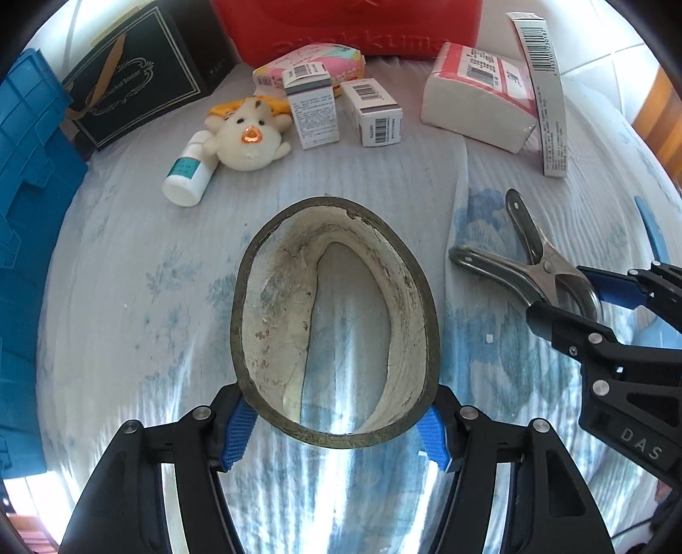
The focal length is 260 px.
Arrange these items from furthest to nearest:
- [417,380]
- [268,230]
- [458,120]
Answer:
1. [458,120]
2. [268,230]
3. [417,380]

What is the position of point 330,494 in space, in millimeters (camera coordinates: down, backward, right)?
(112, -101, -5)

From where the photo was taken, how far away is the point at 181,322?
14.3cm

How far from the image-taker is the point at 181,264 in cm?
15.8

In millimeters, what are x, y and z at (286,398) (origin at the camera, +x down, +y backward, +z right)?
(55, -109, -25)

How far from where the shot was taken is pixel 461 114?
0.515 ft

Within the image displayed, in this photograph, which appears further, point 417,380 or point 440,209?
point 440,209

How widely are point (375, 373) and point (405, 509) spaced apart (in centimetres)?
8.1

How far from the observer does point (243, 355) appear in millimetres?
88

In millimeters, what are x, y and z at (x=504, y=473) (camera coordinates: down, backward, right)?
(106, -93, 92)

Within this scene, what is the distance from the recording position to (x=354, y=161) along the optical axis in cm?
17.2

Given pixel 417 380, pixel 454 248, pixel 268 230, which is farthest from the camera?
pixel 454 248

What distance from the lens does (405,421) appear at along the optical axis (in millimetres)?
73

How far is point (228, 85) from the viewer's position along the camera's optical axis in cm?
25.5

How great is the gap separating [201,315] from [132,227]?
0.132 metres

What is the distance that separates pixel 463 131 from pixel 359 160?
0.304 feet

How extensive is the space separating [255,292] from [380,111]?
14.2 cm

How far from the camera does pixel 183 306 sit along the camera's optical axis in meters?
0.147

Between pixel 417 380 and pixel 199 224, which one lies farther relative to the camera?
pixel 199 224

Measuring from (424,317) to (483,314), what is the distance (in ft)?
0.206

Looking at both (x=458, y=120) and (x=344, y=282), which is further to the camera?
(x=458, y=120)

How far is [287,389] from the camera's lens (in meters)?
0.112

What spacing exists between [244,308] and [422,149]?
16.3cm
